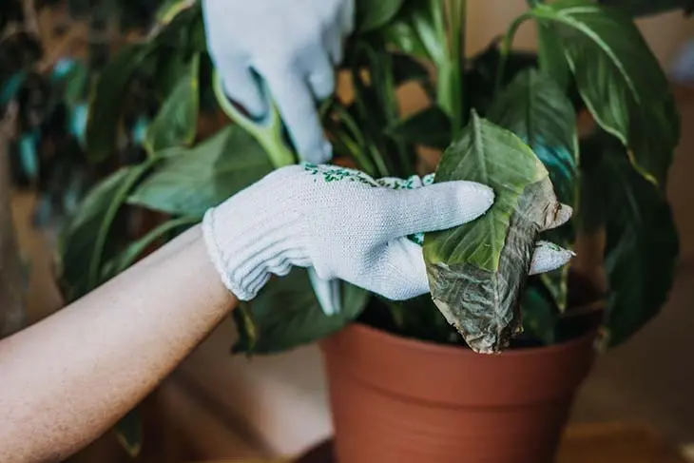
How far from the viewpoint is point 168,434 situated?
1.57 m

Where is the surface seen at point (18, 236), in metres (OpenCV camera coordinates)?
(-0.57, 0.01, 1.45)

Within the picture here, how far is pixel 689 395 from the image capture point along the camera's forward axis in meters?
1.29

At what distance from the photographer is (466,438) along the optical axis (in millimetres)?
705

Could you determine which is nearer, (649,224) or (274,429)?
(649,224)

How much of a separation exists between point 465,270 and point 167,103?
1.43 feet

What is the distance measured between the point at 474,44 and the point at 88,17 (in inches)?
21.4

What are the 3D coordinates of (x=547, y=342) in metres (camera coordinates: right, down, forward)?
(0.17, 0.10, 0.73)

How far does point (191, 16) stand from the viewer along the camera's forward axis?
73cm

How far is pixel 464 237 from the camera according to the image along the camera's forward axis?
499mm

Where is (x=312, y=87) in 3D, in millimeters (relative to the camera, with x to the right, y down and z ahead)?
(-28, -116, 677)

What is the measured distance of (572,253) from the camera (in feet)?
1.63

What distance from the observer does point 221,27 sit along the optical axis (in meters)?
0.63

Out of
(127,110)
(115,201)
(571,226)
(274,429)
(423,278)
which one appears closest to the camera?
(423,278)

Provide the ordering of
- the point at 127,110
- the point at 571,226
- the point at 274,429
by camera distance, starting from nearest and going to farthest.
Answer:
the point at 571,226 < the point at 127,110 < the point at 274,429

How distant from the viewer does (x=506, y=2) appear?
115cm

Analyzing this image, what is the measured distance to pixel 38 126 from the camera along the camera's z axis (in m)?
1.18

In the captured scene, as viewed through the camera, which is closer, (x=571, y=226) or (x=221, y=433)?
(x=571, y=226)

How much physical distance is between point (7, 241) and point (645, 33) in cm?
92

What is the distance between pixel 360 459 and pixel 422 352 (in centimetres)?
17

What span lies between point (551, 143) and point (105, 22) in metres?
0.77

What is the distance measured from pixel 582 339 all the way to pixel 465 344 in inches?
3.8

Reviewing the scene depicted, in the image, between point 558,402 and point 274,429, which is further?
point 274,429
